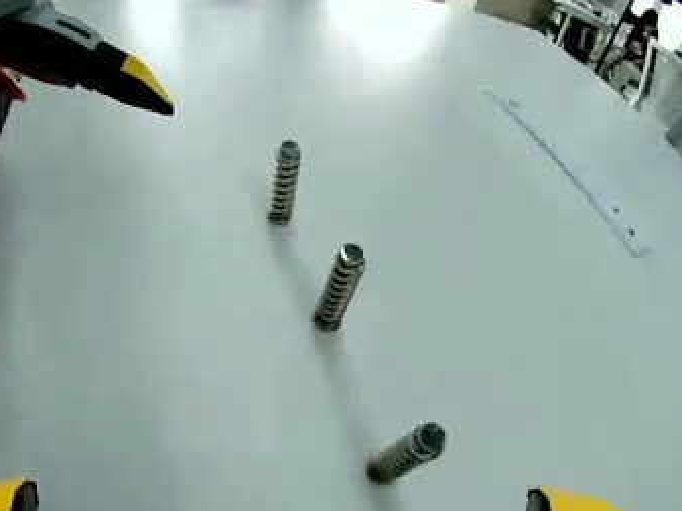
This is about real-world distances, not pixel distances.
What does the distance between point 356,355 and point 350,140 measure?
0.670 ft

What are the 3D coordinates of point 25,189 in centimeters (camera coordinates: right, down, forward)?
(-22.5, -5.3, 24.9)

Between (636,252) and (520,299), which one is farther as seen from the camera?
(636,252)

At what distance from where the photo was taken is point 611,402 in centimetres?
25.5

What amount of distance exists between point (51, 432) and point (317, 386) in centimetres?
13.7

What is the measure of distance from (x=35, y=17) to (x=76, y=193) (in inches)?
5.08

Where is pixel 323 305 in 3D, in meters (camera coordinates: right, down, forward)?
(-0.009, 0.026, 0.225)

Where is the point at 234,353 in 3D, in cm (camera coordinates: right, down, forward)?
(-5.4, 5.1, 21.3)

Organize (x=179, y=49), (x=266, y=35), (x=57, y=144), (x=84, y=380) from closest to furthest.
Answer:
(x=84, y=380)
(x=57, y=144)
(x=179, y=49)
(x=266, y=35)

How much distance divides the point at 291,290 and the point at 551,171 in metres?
0.349

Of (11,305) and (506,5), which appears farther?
(506,5)

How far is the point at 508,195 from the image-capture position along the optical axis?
1.233ft

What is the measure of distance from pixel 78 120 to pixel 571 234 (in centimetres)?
45.7

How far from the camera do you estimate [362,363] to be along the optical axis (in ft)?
0.749

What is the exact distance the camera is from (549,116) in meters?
0.556

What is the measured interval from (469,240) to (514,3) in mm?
3878

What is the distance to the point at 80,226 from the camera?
0.240 metres

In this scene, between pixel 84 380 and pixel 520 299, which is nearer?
pixel 84 380

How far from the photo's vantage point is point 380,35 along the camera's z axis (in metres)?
0.588

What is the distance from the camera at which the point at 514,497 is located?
0.196 m

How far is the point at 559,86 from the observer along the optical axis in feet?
2.258

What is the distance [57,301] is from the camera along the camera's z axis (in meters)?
0.203

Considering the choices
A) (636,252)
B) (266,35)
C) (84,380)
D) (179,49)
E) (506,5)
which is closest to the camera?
(84,380)
